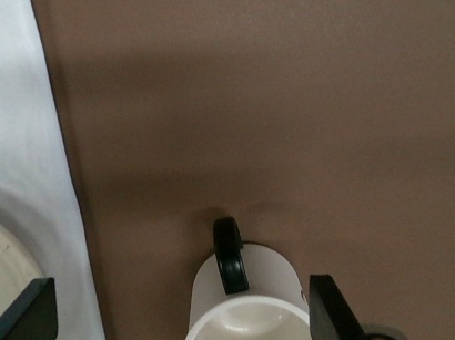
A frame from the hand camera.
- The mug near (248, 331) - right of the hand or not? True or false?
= True
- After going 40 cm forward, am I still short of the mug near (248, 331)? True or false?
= False
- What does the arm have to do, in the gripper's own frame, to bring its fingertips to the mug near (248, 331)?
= 4.3 cm to the right, then 13.1 cm down, then 17.7 cm forward
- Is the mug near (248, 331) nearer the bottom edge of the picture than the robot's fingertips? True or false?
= True
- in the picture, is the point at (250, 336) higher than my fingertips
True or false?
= False
